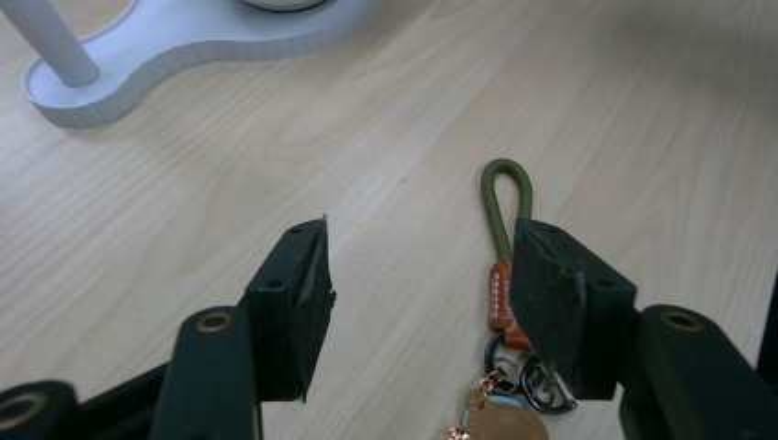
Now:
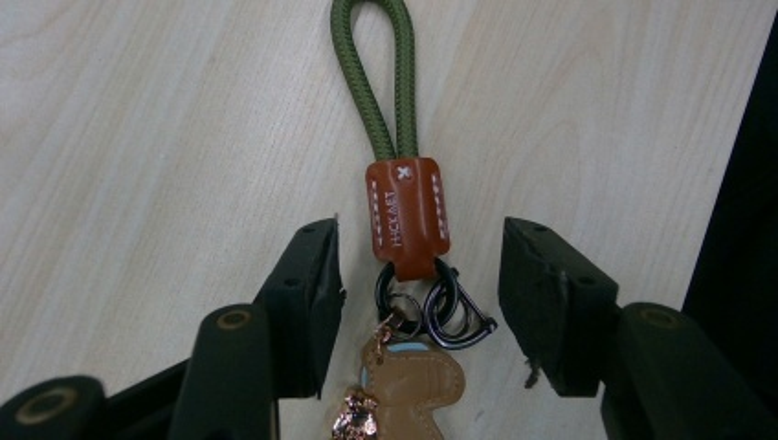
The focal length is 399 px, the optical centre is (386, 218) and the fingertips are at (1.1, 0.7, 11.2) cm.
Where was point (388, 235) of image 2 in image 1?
[502, 310]
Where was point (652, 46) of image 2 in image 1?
[693, 240]
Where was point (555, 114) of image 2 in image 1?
[624, 266]
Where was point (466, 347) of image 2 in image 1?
[552, 414]
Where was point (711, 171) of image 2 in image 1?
[749, 337]
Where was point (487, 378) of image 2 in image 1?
out of view
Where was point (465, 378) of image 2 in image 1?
[549, 438]
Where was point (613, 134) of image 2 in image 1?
[669, 290]
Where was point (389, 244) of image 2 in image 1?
[503, 317]
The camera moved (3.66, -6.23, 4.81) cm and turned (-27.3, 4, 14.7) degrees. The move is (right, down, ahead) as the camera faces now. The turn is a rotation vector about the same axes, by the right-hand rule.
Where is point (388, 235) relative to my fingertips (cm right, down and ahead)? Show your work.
Same point in image 1: (502, 310)
Lens distortion: small
Corrected for the turn = (502, 310) rotated by (27.3, -4, -14.7) degrees = (469, 89)
Disparity in y = 89 - 235 = -146 px
Pixels from centre = 89 - 218 = -129 px
Depth = (focal length · move down - pixels from centre · move ahead) / disparity = (399 · (-6.23) - (-129) · 4.81) / (-146) = (-2485.77 - (-620.49)) / (-146) = -1865.28 / (-146) = 12.8 cm
Right of the camera = (x - centre x) · depth / focal length = (388 - 386) · 12.8 / 399 = 0.1 cm
Down from the camera = (y - centre y) · depth / focal length = (235 - 218) · 12.8 / 399 = 0.5 cm
Offset = (right, down, depth) - fingertips = (0.1, 0.5, 12.8) - (1.1, 0.7, 11.2) = (-1.0, -0.2, 1.6) cm
Between the fingers? no
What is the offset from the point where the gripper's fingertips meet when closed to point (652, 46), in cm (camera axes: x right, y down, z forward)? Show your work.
Same point in image 1: (693, 240)
Lens distortion: small
Corrected for the turn = (693, 240) rotated by (27.3, -4, -14.7) degrees = (660, -42)
Disparity in y = -42 - 46 = -88 px
Pixels from centre = -42 - 218 = -260 px
Depth = (focal length · move down - pixels from centre · move ahead) / disparity = (399 · (-6.23) - (-260) · 4.81) / (-88) = (-2485.77 - (-1250.6)) / (-88) = -1235.17 / (-88) = 14.0 cm
Right of the camera ≈ 9.4 cm
Down from the camera ≈ -6.2 cm
Offset = (right, down, depth) - fingertips = (9.4, -6.2, 14.0) - (1.1, 0.7, 11.2) = (8.3, -6.9, 2.8) cm
Between the fingers? no
